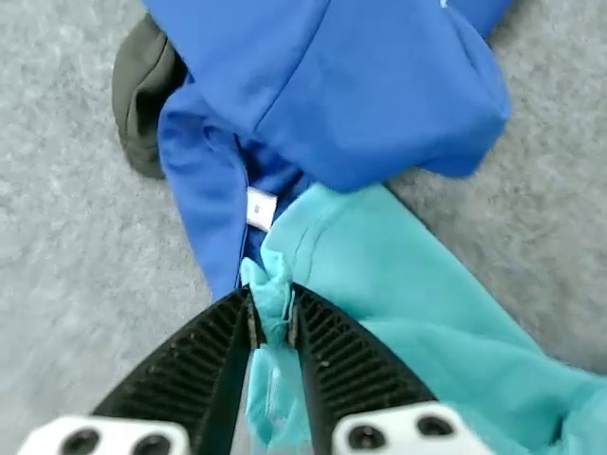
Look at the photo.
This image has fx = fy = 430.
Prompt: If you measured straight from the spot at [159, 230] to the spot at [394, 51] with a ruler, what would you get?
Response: Approx. 5.4 in

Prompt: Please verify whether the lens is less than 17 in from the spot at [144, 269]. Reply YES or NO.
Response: YES

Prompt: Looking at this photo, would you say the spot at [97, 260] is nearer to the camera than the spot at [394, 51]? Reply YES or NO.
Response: NO

